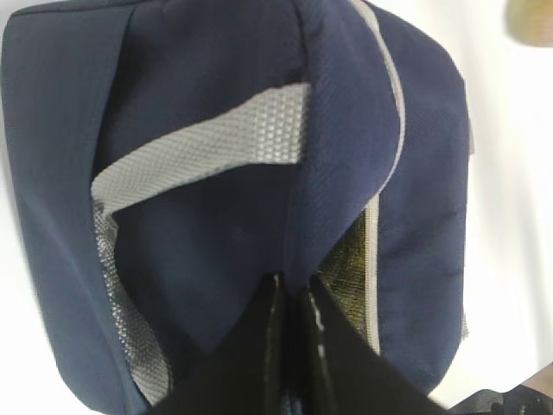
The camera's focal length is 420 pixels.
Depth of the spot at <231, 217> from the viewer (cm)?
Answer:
I'd estimate 12.7 centimeters.
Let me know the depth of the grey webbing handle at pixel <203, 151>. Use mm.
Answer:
111 millimeters from the camera.
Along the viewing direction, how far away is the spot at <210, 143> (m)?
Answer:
It's about 0.110 meters away.
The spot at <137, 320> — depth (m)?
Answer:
The depth is 0.152 meters.
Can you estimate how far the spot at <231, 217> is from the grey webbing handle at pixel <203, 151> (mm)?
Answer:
25 millimeters or so.
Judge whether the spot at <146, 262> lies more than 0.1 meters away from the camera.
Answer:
yep
